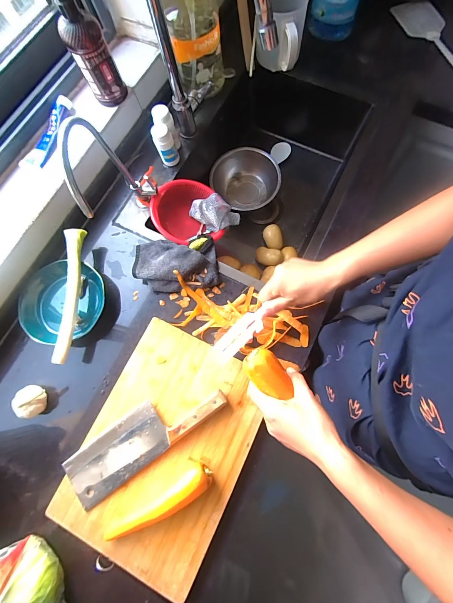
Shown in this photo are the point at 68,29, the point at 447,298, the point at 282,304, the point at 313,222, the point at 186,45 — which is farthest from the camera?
the point at 313,222

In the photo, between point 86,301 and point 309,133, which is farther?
point 309,133

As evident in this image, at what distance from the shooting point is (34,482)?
561 mm

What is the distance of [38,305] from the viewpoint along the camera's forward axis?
0.608 meters

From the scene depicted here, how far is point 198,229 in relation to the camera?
27.65 inches

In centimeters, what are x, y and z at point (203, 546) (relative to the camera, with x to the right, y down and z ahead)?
(-3.5, 39.5, 49.0)

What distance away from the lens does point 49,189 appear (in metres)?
0.580

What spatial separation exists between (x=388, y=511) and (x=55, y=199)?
721 mm

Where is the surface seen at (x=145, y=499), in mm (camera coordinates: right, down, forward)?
(-132, 326, 502)

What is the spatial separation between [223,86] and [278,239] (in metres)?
0.426

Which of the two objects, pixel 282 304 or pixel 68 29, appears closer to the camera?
pixel 282 304

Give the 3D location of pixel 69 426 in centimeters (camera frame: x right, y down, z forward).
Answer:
(-29.1, 23.2, 57.0)

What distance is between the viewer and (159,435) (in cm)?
52.2

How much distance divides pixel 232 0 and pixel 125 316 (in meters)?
0.900

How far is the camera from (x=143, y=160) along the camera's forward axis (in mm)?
699

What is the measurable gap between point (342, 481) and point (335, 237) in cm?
45.0

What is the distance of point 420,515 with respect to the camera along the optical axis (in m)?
0.290

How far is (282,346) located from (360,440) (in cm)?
20.2

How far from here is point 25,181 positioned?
591mm

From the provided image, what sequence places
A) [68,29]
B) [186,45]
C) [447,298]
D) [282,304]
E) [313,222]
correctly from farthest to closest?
[313,222] → [186,45] → [68,29] → [282,304] → [447,298]

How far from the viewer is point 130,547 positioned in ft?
1.658

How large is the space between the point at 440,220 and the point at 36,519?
805 millimetres

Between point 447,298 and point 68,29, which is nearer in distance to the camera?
point 447,298
